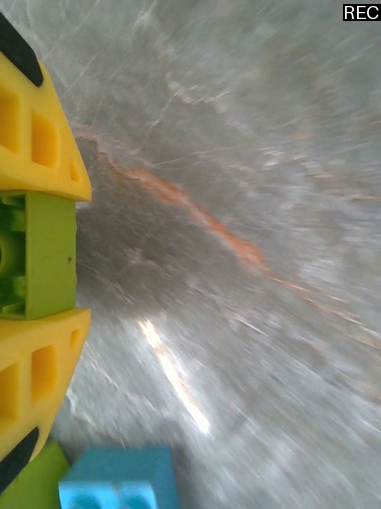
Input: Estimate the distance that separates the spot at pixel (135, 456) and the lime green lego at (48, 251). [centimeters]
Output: around 7.7 centimetres
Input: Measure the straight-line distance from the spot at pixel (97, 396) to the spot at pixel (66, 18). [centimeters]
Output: around 13.4 centimetres
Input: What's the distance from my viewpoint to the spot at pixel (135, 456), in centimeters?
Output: around 10.6 centimetres
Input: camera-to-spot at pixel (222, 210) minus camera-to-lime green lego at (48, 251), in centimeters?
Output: around 2.3 centimetres
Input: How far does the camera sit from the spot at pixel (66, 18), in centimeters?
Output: around 10.7 centimetres
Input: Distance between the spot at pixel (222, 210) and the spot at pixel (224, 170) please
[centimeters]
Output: around 1.3 centimetres
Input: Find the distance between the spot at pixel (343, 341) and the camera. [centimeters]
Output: around 9.5 centimetres
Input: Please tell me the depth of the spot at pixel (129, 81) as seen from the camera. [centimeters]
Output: around 10.4 centimetres
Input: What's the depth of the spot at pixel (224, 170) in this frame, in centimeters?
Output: around 9.9 centimetres
